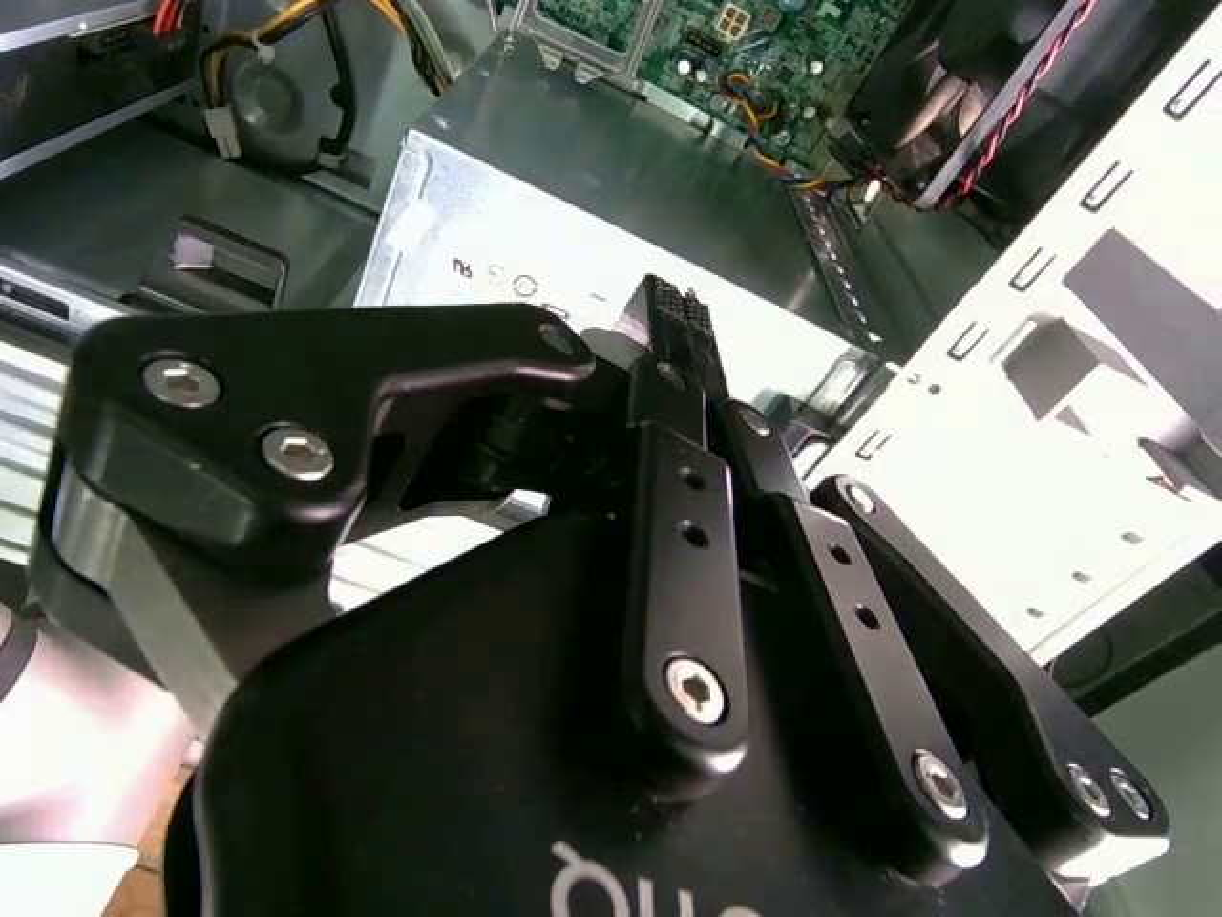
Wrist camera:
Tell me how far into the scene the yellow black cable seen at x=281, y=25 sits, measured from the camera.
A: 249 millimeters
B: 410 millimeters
A
